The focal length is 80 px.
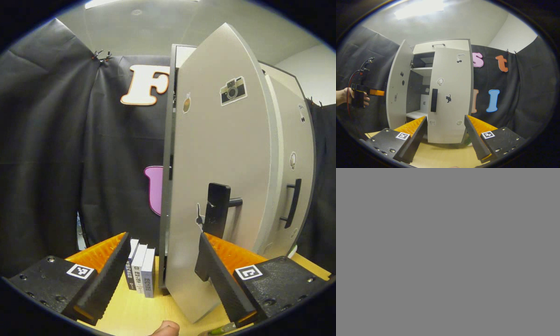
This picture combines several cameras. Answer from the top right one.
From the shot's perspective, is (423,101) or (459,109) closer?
(459,109)

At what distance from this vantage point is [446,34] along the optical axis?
5.462 feet

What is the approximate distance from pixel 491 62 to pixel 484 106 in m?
0.656

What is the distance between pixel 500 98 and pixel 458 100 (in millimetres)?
678

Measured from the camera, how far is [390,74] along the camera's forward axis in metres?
0.356

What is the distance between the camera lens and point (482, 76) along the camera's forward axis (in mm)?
833

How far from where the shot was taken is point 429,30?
1.459 meters

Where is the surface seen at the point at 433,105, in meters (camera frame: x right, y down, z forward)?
(-0.087, 0.144, 0.428)

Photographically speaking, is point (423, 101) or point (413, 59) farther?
point (423, 101)

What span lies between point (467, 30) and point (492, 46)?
876 mm

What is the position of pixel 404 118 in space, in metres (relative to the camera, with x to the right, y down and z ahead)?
(-0.361, 0.329, 0.494)

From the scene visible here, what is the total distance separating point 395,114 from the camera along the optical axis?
0.381 meters

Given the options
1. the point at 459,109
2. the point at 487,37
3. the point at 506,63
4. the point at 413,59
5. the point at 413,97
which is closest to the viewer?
the point at 459,109

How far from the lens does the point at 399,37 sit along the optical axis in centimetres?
151.7

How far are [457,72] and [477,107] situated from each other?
0.602 metres

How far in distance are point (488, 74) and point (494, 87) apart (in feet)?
0.634

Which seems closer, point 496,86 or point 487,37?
point 496,86

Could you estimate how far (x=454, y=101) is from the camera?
46.3cm

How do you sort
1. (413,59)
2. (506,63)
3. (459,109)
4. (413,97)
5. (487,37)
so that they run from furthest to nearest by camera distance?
(487,37), (506,63), (413,97), (413,59), (459,109)

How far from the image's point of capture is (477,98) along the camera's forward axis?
0.822 meters

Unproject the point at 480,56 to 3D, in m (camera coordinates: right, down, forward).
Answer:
(0.434, -0.414, 0.860)

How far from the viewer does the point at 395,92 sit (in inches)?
16.13

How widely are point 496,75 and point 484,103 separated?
1.381ft
